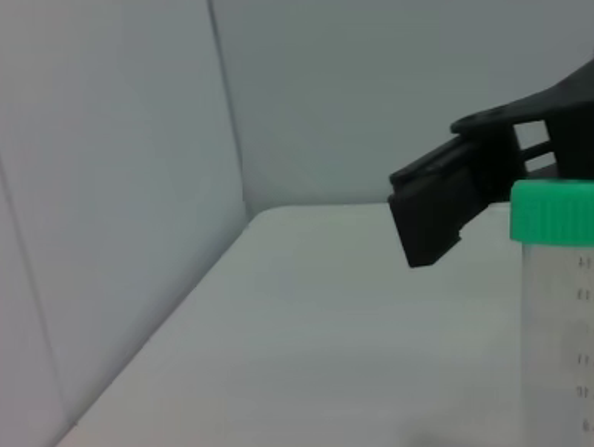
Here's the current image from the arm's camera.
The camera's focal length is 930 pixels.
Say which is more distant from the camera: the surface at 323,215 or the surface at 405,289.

The surface at 323,215

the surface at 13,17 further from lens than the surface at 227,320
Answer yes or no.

No

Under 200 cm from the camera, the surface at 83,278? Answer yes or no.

Yes

